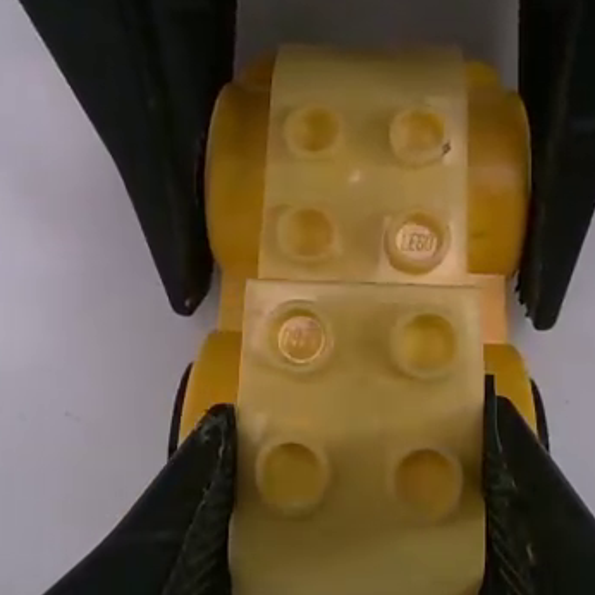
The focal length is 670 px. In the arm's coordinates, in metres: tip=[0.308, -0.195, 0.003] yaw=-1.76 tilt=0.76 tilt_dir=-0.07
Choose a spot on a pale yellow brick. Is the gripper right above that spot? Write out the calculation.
Pale yellow brick: pixel (363, 523)
Where the gripper would land: (357, 436)
Error right in the image ≈ 0.006 m
Error up in the image ≈ -0.006 m
Image right, in the arm's axes = (cos(yaw), sin(yaw)) = (cos(-1.76), sin(-1.76)) = (-0.188, -0.982)
Image up, in the arm's axes = (-sin(yaw), cos(yaw)) = (0.982, -0.188)
Move = error right × image right + error up × image up = 0.006 × (-0.188, -0.982) + (-0.006) × (0.982, -0.188) = (-0.007, -0.005) m
Target = tip + move = (0.308, -0.195) + (-0.007, -0.005) = (0.301, -0.200) m
Distance to move = √((-0.007)² + (-0.005)²) = 0.009 m
Lined up (within 0.02 m)? 0.009 < 0.02, so yes
